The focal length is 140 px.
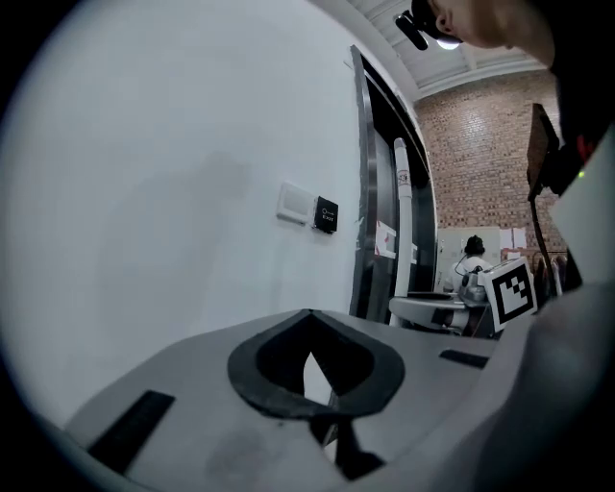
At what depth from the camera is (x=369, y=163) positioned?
528mm

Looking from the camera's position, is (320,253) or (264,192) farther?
(320,253)

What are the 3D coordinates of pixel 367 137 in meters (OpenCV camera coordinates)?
(0.267, -0.484, 0.544)

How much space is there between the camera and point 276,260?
328 mm

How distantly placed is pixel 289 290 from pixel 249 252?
0.137 metres

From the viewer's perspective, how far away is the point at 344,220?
477 millimetres

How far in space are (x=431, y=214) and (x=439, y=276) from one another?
3.080ft

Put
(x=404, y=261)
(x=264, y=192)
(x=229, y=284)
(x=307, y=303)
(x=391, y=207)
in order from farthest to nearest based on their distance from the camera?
(x=391, y=207)
(x=307, y=303)
(x=264, y=192)
(x=229, y=284)
(x=404, y=261)

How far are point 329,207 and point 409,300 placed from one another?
0.326m

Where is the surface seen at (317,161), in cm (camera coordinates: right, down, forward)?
(2.7, -25.5, 41.2)

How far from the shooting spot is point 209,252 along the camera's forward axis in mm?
241

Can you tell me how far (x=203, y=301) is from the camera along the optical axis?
0.228 m

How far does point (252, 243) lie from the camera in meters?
0.294

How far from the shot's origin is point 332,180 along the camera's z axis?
446 millimetres

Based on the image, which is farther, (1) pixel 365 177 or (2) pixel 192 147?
(1) pixel 365 177

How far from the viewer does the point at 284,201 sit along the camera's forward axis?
1.116 ft

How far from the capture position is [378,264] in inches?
39.34

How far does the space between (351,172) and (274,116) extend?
331 millimetres

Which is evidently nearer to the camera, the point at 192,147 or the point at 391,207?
the point at 192,147

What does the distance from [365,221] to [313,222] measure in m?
0.217

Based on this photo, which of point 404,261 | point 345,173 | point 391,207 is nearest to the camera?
point 404,261

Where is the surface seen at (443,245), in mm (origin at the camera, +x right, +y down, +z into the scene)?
(2039, 18, 1728)

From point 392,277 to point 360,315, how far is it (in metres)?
0.908
